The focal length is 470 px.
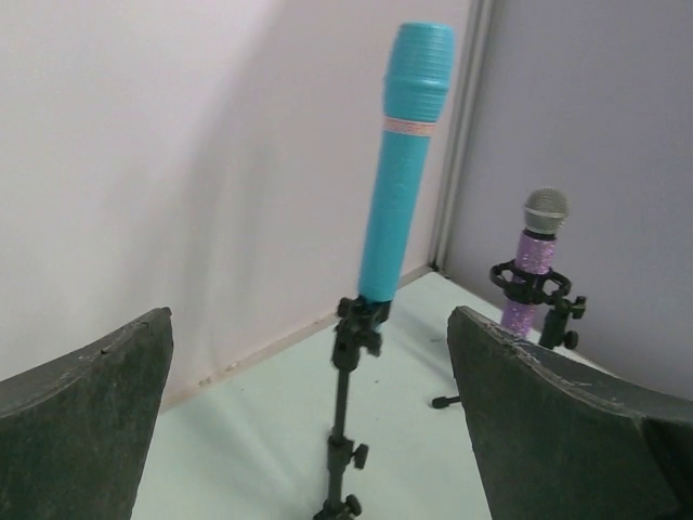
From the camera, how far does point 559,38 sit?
67.4cm

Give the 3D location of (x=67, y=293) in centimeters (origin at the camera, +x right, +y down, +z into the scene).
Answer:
(-29.8, 3.5, 47.6)

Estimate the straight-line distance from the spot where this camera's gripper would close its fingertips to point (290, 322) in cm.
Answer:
61.7

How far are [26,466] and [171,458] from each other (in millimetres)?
550

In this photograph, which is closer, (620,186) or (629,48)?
(629,48)

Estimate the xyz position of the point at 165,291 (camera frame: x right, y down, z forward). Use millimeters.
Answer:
(-224, 39, 561)

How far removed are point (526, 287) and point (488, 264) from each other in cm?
31.2

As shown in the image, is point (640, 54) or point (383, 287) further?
point (640, 54)

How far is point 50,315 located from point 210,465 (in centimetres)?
25.3

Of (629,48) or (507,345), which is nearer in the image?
(507,345)

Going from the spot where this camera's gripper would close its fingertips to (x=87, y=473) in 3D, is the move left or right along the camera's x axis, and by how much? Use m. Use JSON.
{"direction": "left", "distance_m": 0.040}

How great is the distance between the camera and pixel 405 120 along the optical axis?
0.322 m

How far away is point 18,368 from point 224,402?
25.2 cm

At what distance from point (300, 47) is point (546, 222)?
1.167 feet

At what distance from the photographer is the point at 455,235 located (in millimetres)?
929

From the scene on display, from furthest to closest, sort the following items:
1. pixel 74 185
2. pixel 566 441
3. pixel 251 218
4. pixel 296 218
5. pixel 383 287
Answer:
pixel 296 218 → pixel 251 218 → pixel 74 185 → pixel 383 287 → pixel 566 441

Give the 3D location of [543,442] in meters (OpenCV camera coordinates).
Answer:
(0.037, 0.035, 0.091)

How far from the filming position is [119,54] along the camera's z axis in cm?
41.7

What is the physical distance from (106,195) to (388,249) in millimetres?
301

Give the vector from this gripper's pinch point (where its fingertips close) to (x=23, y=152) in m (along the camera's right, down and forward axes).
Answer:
(-0.277, -0.115, 0.245)

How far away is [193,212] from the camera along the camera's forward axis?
0.541 m

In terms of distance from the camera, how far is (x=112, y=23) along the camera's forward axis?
0.402m

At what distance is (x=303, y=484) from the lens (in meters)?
0.538

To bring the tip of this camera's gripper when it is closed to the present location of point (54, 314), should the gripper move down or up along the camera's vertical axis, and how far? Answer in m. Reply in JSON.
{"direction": "down", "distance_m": 0.039}

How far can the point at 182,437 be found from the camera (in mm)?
578

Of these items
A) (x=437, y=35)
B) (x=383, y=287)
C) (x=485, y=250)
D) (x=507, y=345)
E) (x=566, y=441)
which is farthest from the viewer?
(x=485, y=250)

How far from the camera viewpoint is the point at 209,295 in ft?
2.009
